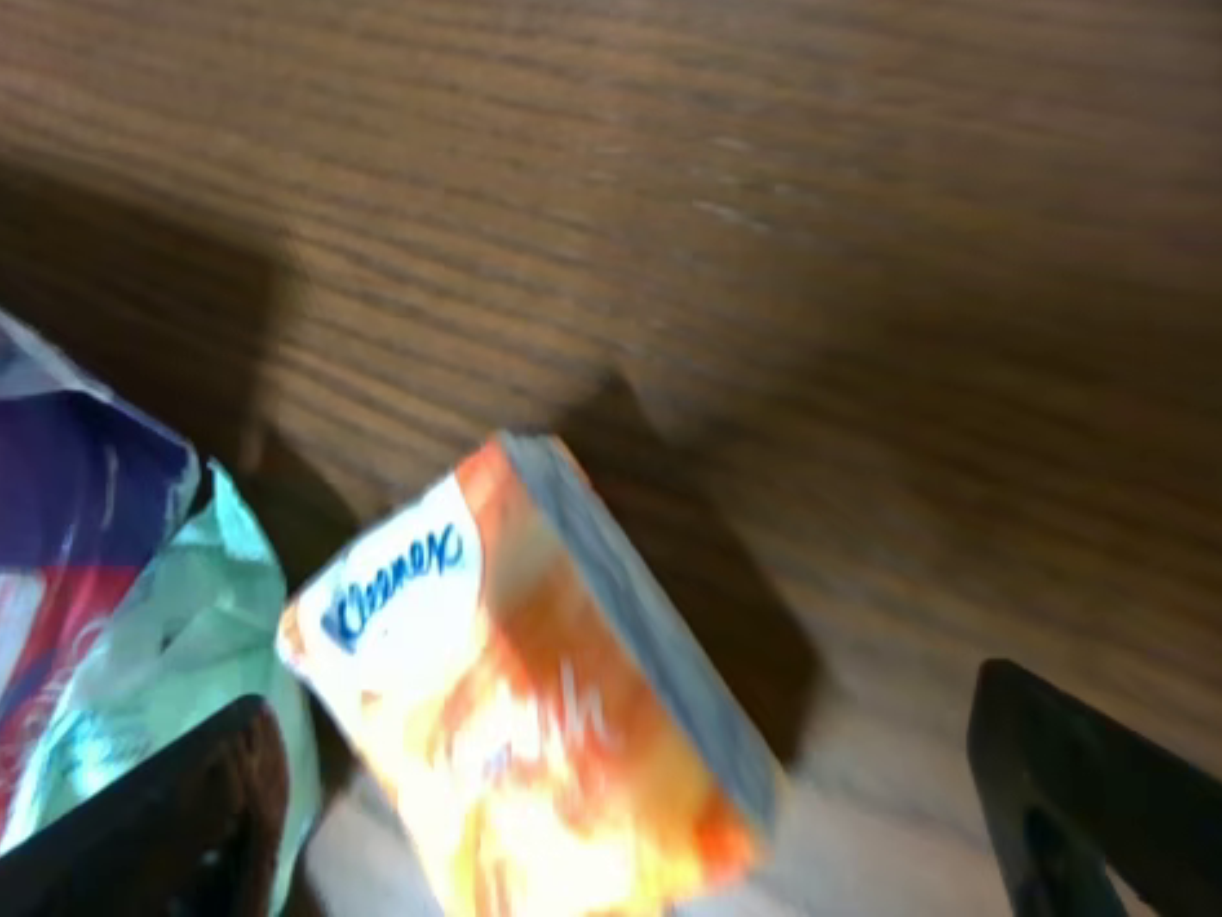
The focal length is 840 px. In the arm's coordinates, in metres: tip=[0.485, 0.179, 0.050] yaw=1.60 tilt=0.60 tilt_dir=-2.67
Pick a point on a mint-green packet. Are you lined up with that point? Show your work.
Mint-green packet: pixel (182, 654)
Spot straight below the gripper: (654, 709)
Gap right in the image ≈ -0.076 m
Gap up in the image ≈ 0.005 m
Image right, in the arm's axes = (cos(yaw), sin(yaw)) = (cos(1.60), sin(1.60)) = (-0.029, 1.000)
Image up, in the arm's axes = (-sin(yaw), cos(yaw)) = (-1.000, -0.029)
Move = gap right · image right + gap up · image up = -0.076 · (-0.029, 1.000) + 0.005 · (-1.000, -0.029) = (-0.003, -0.076) m
Goal = tip + move = (0.485, 0.179) + (-0.003, -0.076) = (0.482, 0.103) m
Length of the move = √((-0.003)² + (-0.076)²) = 0.076 m
Lined up (within 0.02 m)? 0.076 ≥ 0.02, so no
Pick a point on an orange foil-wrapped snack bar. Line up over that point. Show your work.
Orange foil-wrapped snack bar: pixel (486, 641)
Spot straight below the gripper: (654, 709)
Gap right in the image ≈ -0.026 m
Gap up in the image ≈ 0.009 m
Image right, in the arm's axes = (cos(yaw), sin(yaw)) = (cos(1.60), sin(1.60)) = (-0.029, 1.000)
Image up, in the arm's axes = (-sin(yaw), cos(yaw)) = (-1.000, -0.029)
Move = gap right · image right + gap up · image up = -0.026 · (-0.029, 1.000) + 0.009 · (-1.000, -0.029) = (-0.008, -0.026) m
Goal = tip + move = (0.485, 0.179) + (-0.008, -0.026) = (0.477, 0.153) m
Length of the move = √((-0.008)² + (-0.026)²) = 0.027 m
Lined up already (within 0.02 m)? 0.027 ≥ 0.02, so no
